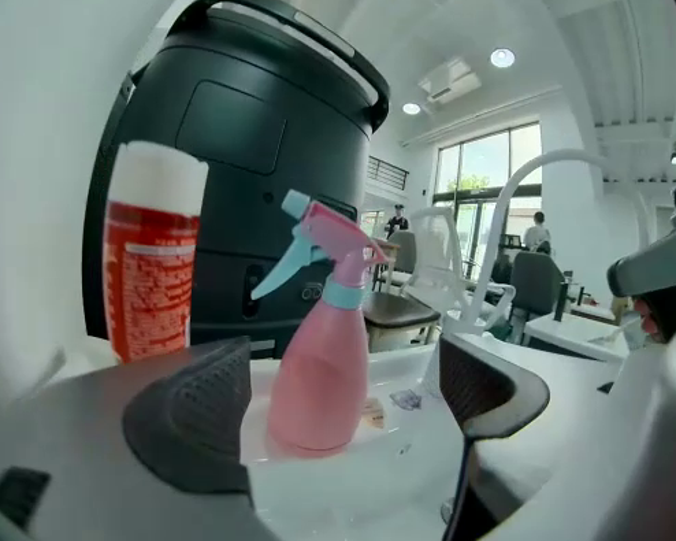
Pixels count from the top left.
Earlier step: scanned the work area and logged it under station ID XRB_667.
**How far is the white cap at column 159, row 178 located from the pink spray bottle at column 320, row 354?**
5.8 inches

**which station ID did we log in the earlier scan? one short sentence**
The logged station ID was XRB_667.

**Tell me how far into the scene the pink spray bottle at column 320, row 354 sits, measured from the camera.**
5.6 inches

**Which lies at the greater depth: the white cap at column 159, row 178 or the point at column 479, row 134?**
The point at column 479, row 134

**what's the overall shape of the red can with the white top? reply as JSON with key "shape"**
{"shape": "cylinder"}

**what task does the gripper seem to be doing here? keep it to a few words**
Picking up a spray bottle

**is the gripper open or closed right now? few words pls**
Open

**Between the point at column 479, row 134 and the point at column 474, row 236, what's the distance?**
116.3 inches

